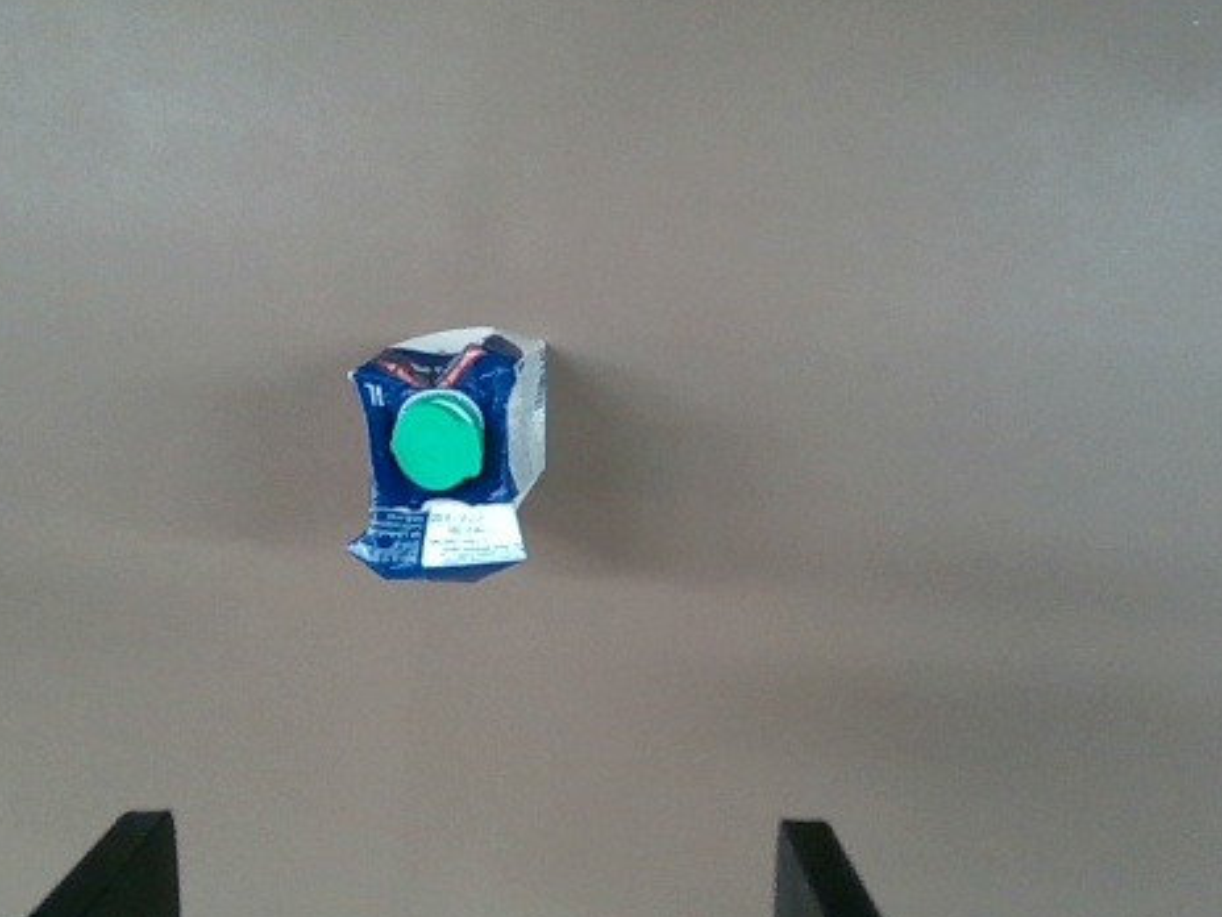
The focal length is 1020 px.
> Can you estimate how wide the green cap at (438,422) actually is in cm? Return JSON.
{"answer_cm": 3.2}
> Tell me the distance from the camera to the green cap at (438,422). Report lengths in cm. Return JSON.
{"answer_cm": 34.6}
